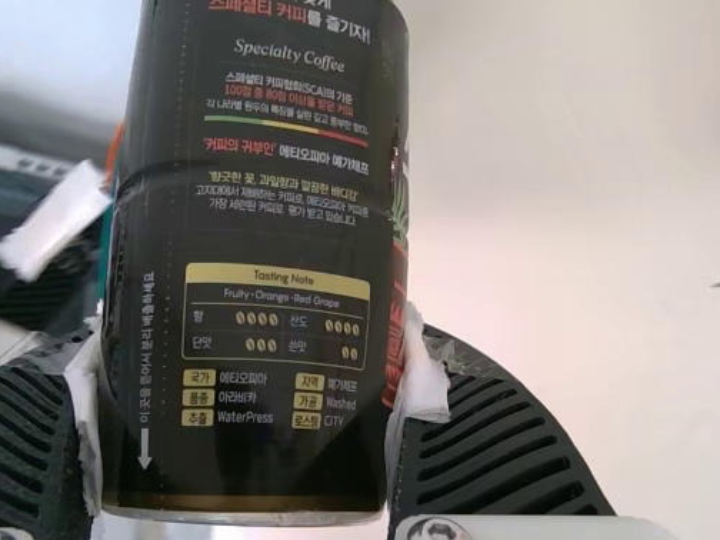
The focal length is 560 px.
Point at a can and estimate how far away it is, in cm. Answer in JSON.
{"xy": [252, 329], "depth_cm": 9.1}
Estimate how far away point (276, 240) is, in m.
0.094
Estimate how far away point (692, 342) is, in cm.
22.5
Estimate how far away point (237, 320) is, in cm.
9.1
